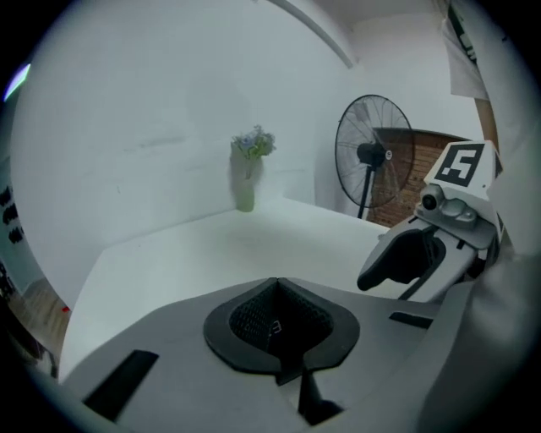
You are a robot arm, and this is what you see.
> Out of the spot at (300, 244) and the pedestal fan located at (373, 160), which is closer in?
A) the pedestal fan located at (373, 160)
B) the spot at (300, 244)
B
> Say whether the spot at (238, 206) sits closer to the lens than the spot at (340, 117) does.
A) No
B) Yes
B
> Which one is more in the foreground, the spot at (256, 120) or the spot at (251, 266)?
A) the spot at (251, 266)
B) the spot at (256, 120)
A
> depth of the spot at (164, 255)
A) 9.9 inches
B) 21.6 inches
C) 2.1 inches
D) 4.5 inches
A
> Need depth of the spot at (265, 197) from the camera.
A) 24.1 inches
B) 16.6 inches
A
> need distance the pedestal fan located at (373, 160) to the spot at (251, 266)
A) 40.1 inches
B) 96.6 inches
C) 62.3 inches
A
